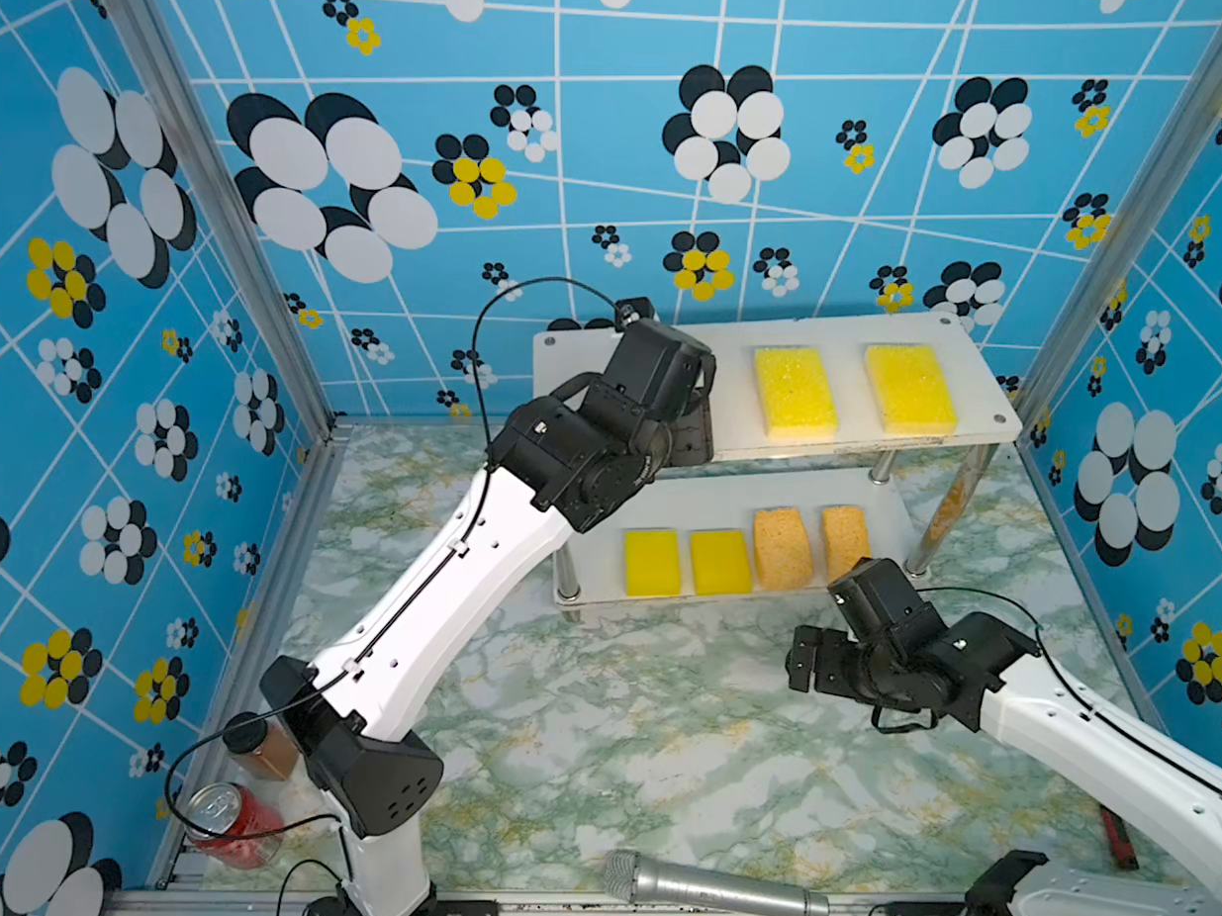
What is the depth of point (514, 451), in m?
0.48
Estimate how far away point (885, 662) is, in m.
0.65
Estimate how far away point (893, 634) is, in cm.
61.7
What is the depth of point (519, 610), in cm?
100.9
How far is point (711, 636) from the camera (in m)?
0.98
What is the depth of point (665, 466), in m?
0.64
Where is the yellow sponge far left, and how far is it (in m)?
(650, 557), 0.972 m
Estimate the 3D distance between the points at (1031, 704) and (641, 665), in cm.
51.7
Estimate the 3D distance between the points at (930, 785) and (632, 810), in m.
0.35
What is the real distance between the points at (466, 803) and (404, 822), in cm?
36.5
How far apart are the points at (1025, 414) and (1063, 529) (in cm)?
20.2
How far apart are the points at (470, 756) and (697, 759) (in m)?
0.27
